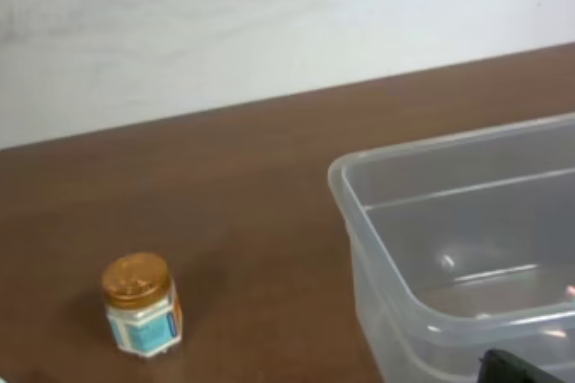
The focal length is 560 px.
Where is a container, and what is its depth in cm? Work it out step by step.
Pixel: (136, 280)
Edge pixels: (130, 254), (154, 356)
Size in the image = √((154 − 130)² + (356 − 254)²) = 105 px
Actual size ≈ 6.2 cm
Depth = focal length × actual size ÷ size in the image = 560 × 6.2 ÷ 105 = 33.1 cm
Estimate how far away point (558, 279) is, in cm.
33.5
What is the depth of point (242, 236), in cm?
42.4
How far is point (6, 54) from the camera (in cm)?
58.4
